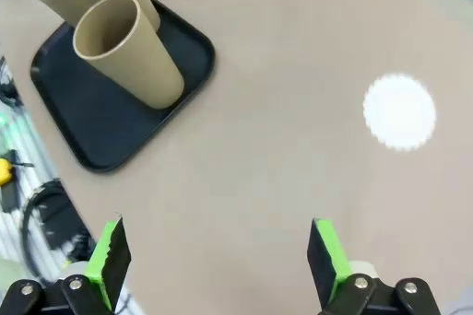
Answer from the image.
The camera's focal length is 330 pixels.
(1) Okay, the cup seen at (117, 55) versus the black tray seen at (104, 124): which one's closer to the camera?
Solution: cup
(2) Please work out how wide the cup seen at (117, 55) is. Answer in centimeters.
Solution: 7.5
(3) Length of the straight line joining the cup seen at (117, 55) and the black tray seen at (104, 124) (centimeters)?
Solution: 18.4
